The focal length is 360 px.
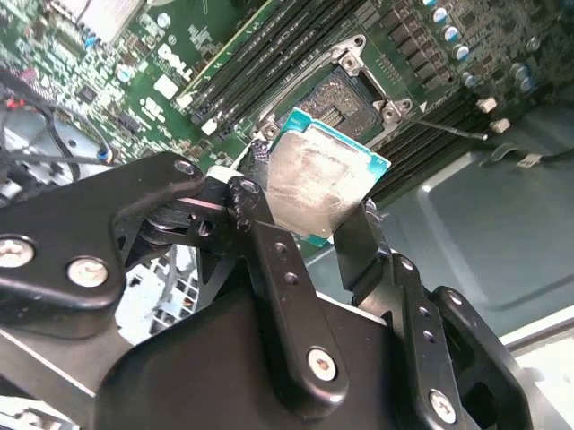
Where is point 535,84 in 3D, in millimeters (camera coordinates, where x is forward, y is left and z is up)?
(239, -171, 88)

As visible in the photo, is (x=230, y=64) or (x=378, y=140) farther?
(x=378, y=140)

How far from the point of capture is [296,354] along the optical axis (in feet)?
0.202

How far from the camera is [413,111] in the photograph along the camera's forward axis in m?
0.252

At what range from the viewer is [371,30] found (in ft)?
0.732

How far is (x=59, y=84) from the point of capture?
24.6 cm

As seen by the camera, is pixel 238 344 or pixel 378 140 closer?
pixel 238 344

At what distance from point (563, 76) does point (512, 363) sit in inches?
9.15

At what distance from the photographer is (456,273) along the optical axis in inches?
8.41

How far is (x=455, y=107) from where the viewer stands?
24.8cm

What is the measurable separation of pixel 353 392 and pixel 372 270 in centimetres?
5.9

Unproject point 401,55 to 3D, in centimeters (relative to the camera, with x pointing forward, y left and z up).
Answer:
(23.0, -7.6, 10.3)

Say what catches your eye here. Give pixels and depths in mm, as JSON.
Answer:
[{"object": "cpu", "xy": [325, 181], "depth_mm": 142}]

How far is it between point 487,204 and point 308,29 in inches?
6.38

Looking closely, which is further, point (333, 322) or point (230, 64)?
point (230, 64)

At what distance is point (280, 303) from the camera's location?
0.232ft

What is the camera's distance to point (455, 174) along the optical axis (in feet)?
0.895
